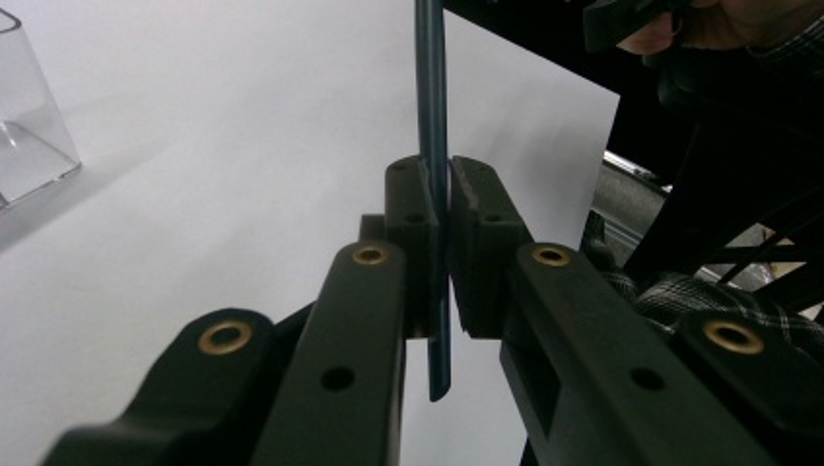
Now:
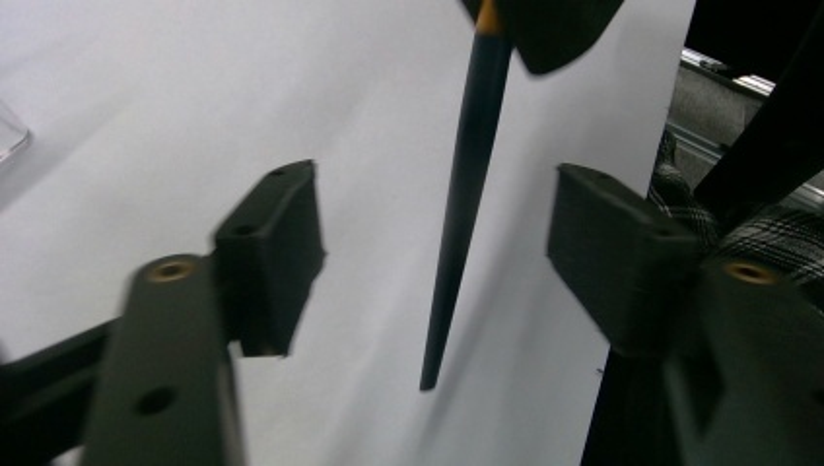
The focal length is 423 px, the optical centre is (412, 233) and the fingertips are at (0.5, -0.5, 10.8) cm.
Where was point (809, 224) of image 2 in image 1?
[698, 286]
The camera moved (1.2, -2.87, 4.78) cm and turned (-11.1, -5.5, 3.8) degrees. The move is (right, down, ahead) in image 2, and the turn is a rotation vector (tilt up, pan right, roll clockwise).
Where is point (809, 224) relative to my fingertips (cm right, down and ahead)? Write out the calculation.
Match in image 1: (698, 286)
Lens distortion: small
Corrected for the turn = (698, 286) rotated by (11.1, 5.5, -3.8) degrees = (761, 183)
Disparity in x = 761 − 809 = -48 px
Pixels from centre = 761 − 412 = 349 px
Depth = (focal length × move right − pixels from centre × move ahead) ÷ disparity = (423 × 1.2 − 349 × 4.78) ÷ (-48) = (507.6 − 1668.22) ÷ (-48) = -1160.62 ÷ (-48) = 24.2 cm
Right of the camera ≈ 23.0 cm
Down from the camera ≈ -0.5 cm
Offset = (right, down, depth) − fingertips = (23.0, -0.5, 24.2) − (0.5, -0.5, 10.8) = (22.5, 0.0, 13.4) cm
Would the fingertips close on that exact spot? no
